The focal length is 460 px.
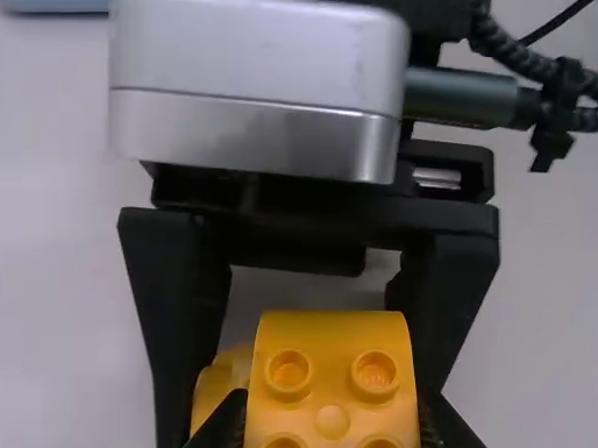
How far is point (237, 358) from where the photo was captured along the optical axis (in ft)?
0.359

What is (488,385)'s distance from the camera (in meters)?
0.159

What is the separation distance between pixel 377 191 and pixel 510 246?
0.115 metres

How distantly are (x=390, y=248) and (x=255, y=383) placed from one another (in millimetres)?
59

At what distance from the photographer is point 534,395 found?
0.513ft

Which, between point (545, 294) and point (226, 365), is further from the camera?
point (545, 294)

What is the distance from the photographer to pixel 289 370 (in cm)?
8.9

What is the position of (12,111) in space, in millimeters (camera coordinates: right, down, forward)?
(-165, -65, 275)

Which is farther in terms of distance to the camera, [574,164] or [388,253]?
[574,164]

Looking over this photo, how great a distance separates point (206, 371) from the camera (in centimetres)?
11.6

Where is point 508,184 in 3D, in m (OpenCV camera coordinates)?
(0.110, -0.021, 0.231)

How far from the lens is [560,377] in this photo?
16.0cm

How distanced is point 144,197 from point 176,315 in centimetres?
12.1

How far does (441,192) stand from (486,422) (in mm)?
85

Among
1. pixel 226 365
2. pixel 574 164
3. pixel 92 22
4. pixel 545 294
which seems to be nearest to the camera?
pixel 226 365

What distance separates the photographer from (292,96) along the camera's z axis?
0.072 m

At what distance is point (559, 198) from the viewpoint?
223mm

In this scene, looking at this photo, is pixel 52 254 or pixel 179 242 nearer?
pixel 179 242

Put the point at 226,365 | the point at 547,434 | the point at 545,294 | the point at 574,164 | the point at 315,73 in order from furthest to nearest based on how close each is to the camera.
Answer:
the point at 574,164
the point at 545,294
the point at 547,434
the point at 226,365
the point at 315,73

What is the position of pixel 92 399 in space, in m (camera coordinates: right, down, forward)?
(-0.072, 0.061, 0.159)

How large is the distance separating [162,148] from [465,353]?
13.9 centimetres

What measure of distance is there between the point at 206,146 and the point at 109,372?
0.123m

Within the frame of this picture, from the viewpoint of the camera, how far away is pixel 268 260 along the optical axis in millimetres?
152
